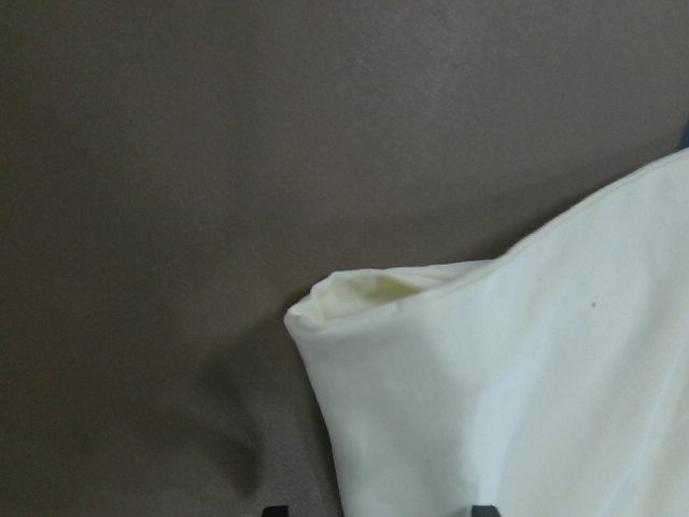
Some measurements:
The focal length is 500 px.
i need the depth for pixel 295,193
Measure in centimetres. No need to be exact. -> 16
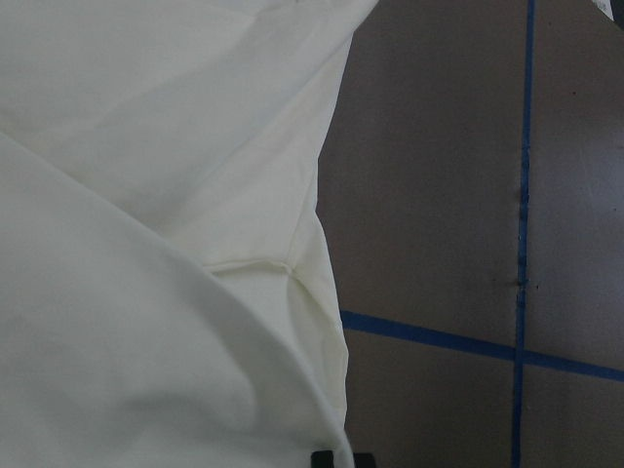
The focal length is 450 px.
i need the depth for pixel 442,101
Measure in centimetres. No need to be exact. -> 34
